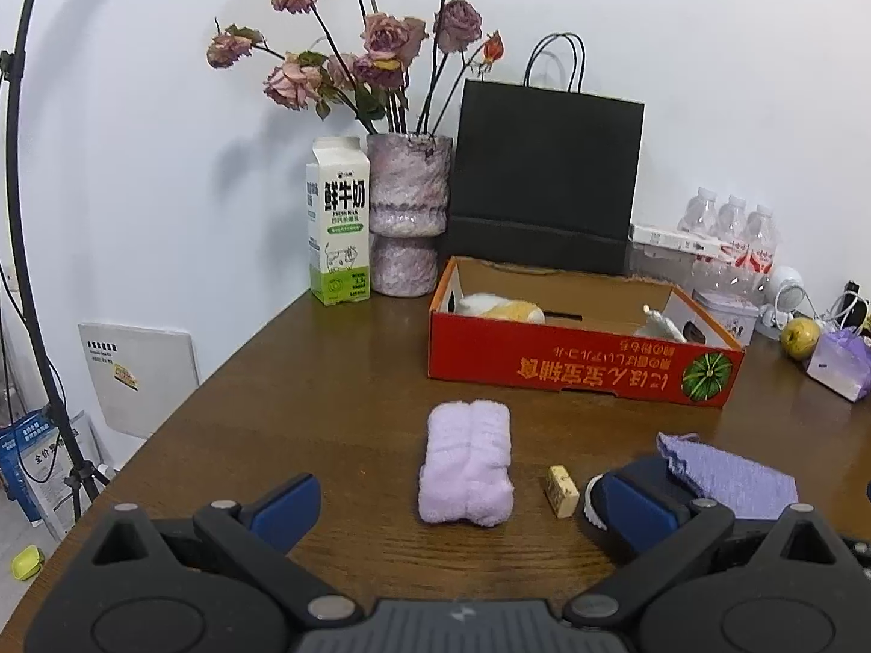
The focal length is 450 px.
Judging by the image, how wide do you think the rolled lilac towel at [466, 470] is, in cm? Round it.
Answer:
5 centimeters
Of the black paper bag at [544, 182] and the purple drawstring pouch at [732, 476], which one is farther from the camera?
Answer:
the black paper bag
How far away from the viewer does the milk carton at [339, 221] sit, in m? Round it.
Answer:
0.57 meters
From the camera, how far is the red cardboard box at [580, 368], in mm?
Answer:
425 millimeters
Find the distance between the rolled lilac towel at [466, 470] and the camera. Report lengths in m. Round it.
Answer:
0.26 meters
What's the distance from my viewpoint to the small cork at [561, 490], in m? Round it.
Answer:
0.28 meters
